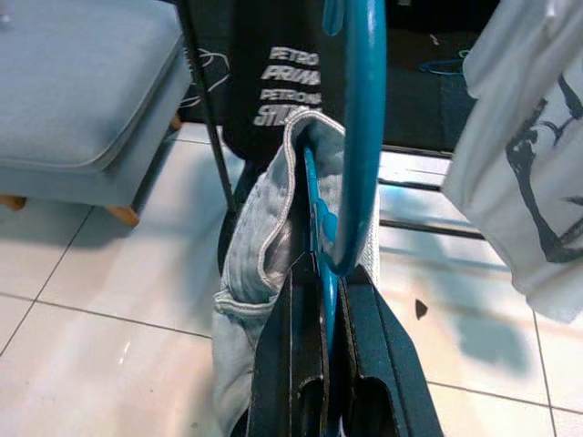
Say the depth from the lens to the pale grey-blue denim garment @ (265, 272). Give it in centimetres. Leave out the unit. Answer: 12.8
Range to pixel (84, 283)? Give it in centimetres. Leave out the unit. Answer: 83.3
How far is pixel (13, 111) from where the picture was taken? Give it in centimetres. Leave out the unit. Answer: 65.2
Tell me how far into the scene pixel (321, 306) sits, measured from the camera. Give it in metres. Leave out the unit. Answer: 0.077
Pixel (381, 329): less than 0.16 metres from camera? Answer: Yes.
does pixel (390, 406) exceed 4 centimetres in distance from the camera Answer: Yes.
